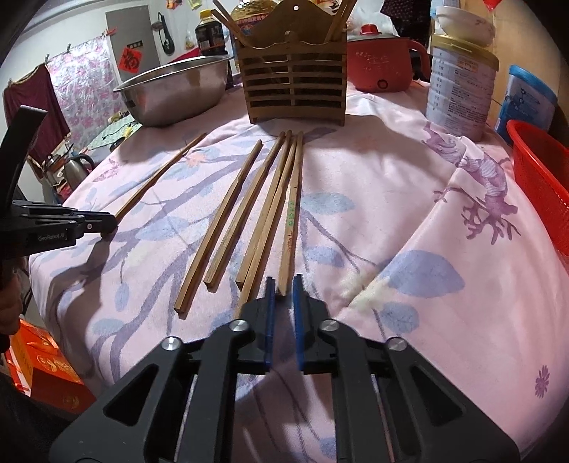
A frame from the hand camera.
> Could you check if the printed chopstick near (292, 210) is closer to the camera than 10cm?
nope
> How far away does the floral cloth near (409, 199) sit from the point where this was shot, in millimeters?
169
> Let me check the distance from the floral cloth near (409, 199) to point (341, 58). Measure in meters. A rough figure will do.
0.19
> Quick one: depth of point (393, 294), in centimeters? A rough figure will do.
12
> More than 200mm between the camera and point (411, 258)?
nope
